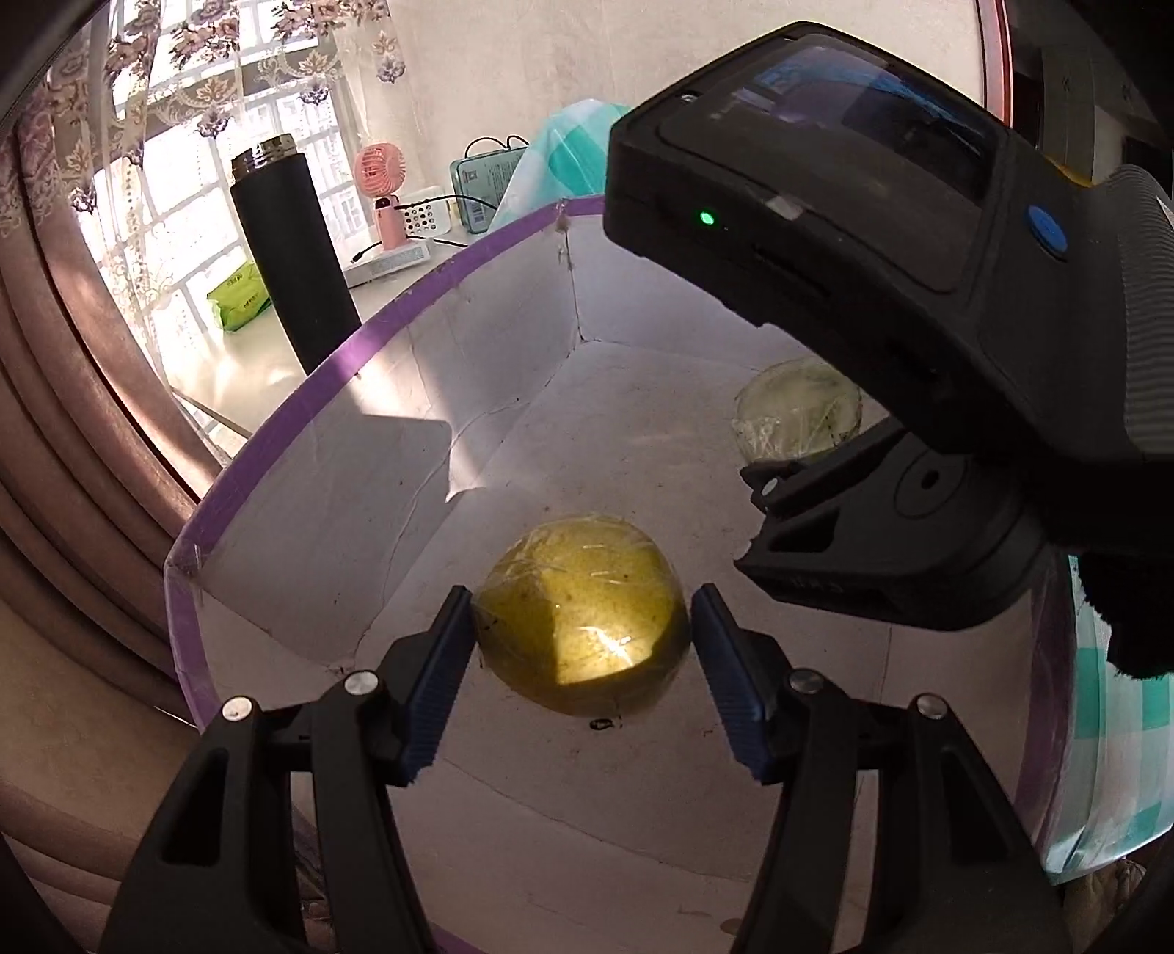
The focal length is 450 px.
For reaching the yellow-green fruit at <580, 614>, does the small pink fan go up or down in the picture? Return JSON. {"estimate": "down"}
Relative to the yellow-green fruit at <580, 614>, tell me if the small pink fan is right or left in the image. Return JSON. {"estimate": "left"}
Given a maximum jaw aperture of 2.9 cm, is the yellow-green fruit at <580, 614> narrow enough to be grasped between the jaws? Return JSON. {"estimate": false}
is the small pink fan closer to the camera than the yellow-green fruit at <580, 614> or farther? one word please
Return JSON. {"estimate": "farther"}
